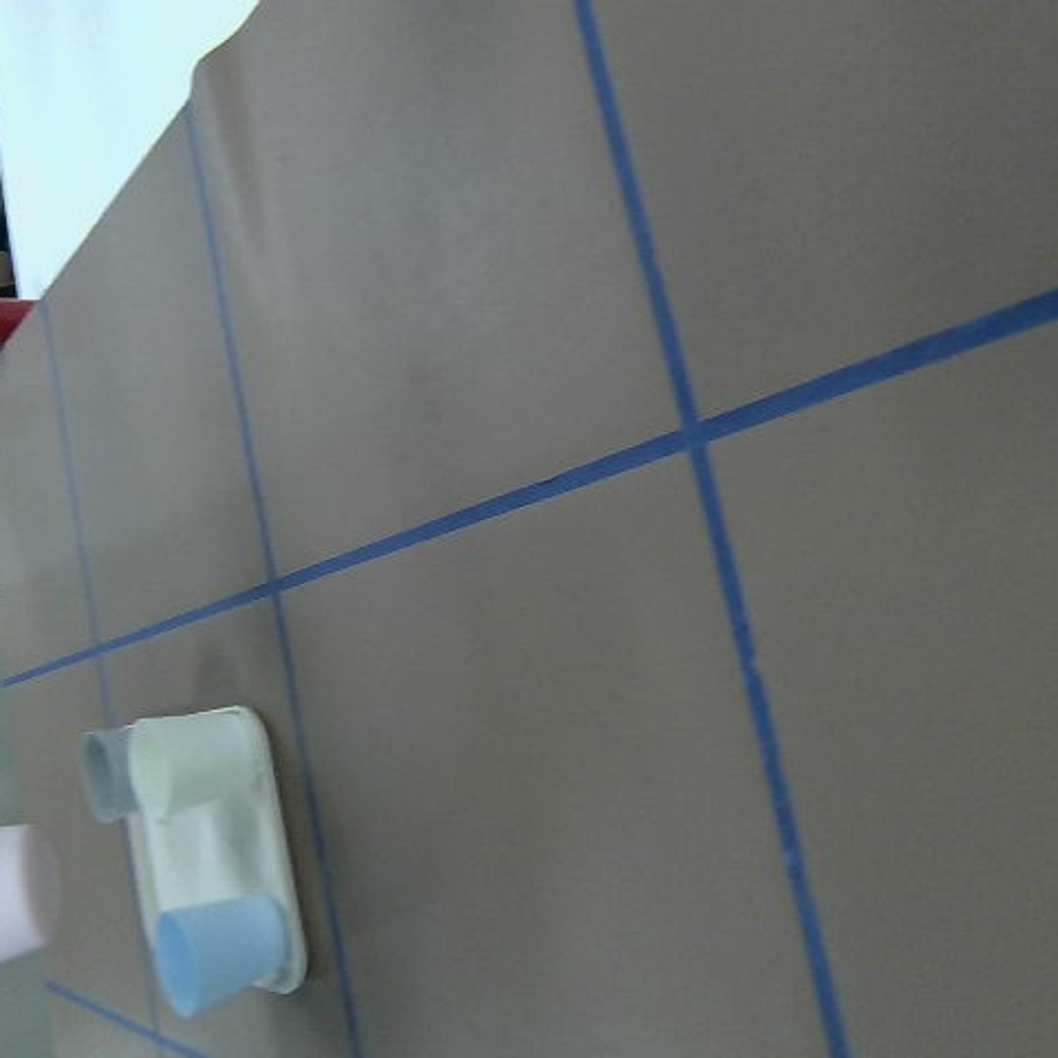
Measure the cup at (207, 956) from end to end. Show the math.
Physical size ~ 10.7 cm
Opposite edges: (157, 969), (288, 936)
Size in pixels = sqrt((288 - 157)**2 + (969 - 936)**2) = 135 px
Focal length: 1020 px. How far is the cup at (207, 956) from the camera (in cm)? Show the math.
Depth = focal length * physical size / size in pixels = 1020 * 10.7 / 135 = 80.8 cm
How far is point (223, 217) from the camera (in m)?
0.785
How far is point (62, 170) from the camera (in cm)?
132.8
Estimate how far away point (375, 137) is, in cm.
62.3
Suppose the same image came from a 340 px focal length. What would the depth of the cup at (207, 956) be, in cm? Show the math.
Depth = focal length * physical size / size in pixels = 340 * 10.7 / 135 = 26.9 cm
